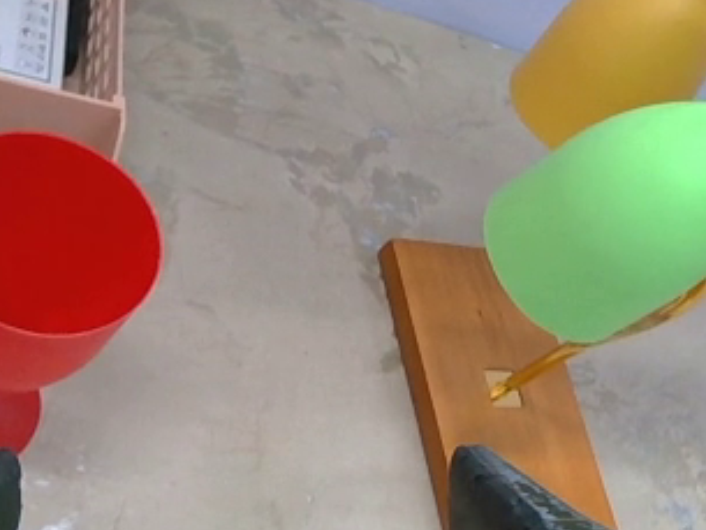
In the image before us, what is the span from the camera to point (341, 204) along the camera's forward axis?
62.0cm

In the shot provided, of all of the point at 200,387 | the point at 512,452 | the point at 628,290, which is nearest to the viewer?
the point at 628,290

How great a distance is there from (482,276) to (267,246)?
6.02 inches

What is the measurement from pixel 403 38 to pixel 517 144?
12.7 centimetres

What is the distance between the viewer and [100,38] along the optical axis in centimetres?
50.7

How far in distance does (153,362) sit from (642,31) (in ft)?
0.97

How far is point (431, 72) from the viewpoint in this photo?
0.75 meters

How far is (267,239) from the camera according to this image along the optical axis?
571 mm

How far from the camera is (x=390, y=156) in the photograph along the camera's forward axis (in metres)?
0.67

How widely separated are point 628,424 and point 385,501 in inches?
8.84

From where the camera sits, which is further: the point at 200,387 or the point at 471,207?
the point at 471,207

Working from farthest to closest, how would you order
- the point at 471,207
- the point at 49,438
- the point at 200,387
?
the point at 471,207 > the point at 200,387 > the point at 49,438

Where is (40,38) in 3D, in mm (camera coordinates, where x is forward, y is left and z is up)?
(508, 179, 129)

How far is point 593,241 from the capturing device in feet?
1.18

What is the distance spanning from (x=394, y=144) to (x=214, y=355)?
246 mm

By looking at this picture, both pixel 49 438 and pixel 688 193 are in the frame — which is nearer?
pixel 688 193

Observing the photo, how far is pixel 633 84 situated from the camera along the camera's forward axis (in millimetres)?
444

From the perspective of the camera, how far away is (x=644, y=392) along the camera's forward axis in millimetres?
679

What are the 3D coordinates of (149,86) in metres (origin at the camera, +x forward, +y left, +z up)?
(0.587, 0.134, 0.116)

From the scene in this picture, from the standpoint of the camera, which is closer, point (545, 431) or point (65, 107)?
point (65, 107)

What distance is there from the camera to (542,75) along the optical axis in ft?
1.53

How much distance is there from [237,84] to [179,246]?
0.492 ft

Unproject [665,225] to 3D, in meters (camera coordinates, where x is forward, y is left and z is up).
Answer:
(0.346, -0.116, 0.014)
